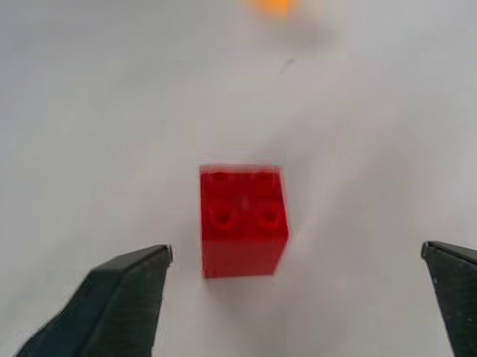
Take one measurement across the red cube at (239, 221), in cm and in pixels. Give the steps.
True size: about 3.2 cm
Edge pixels: (200, 222), (286, 220)
Size in pixels = sqrt((286 - 200)^2 + (222 - 220)^2) = 86 px
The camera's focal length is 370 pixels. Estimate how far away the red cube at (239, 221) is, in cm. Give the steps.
Distance from the camera = focal length * true size / size in pixels = 370 * 3.2 / 86 = 13.8 cm
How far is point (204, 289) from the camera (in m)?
0.16
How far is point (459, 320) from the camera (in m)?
0.09
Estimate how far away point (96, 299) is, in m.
0.07
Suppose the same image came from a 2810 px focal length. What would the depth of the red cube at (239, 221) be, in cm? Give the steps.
Distance from the camera = focal length * true size / size in pixels = 2810 * 3.2 / 86 = 104.6 cm
